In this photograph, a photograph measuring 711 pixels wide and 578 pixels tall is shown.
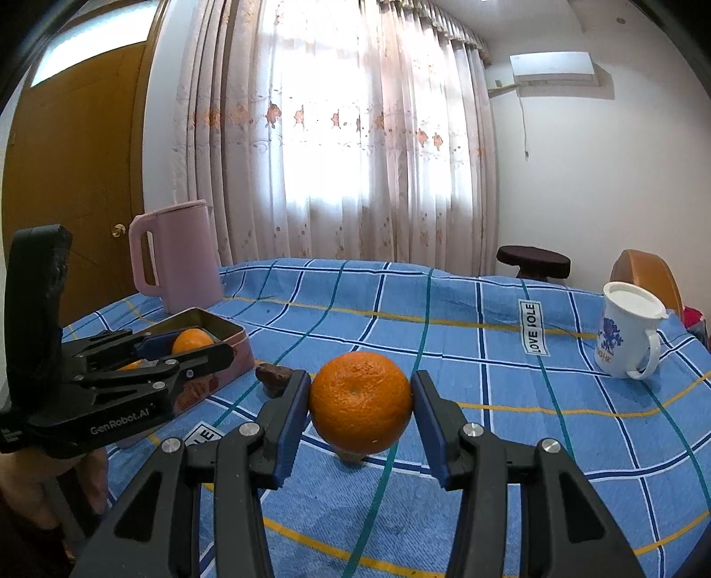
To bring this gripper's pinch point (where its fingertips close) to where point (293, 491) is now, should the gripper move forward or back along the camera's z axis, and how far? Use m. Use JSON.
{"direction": "forward", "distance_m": 0.025}

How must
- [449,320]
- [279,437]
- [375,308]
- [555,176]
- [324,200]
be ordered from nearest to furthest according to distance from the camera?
[279,437] → [449,320] → [375,308] → [324,200] → [555,176]

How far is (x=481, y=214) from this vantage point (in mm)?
2006

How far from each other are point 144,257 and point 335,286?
39.52 inches

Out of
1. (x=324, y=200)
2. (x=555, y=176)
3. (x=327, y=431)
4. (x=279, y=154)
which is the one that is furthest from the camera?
(x=555, y=176)

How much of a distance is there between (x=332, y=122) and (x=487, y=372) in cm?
134.6

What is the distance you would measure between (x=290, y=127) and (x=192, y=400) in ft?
4.021

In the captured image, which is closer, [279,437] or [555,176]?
[279,437]

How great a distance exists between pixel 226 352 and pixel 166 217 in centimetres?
41.3

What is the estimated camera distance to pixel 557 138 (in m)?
1.507

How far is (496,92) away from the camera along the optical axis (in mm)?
1713

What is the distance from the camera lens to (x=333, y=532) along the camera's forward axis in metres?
0.125

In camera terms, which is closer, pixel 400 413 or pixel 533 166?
pixel 400 413

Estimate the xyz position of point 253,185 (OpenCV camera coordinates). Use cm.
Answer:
(-44.7, -51.6, 102.3)

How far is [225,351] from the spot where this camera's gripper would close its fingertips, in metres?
0.092

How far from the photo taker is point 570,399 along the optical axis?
0.205 meters

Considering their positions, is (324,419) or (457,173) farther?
(457,173)

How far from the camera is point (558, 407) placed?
0.651 ft

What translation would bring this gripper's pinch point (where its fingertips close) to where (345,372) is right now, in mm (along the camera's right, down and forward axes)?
(-6, -9, -20)

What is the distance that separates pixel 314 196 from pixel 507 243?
1.854 m

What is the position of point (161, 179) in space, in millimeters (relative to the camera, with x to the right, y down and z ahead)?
(-789, -509, 794)

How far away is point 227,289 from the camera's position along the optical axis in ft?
1.820

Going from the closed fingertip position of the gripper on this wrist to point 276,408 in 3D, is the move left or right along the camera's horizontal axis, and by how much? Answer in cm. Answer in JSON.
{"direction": "left", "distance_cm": 3.0}

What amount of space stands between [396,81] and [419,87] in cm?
23.1

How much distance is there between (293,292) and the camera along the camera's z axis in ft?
1.573

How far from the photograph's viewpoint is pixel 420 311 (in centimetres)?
39.1

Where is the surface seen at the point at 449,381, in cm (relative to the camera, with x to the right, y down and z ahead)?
(9.4, 7.7, 26.2)
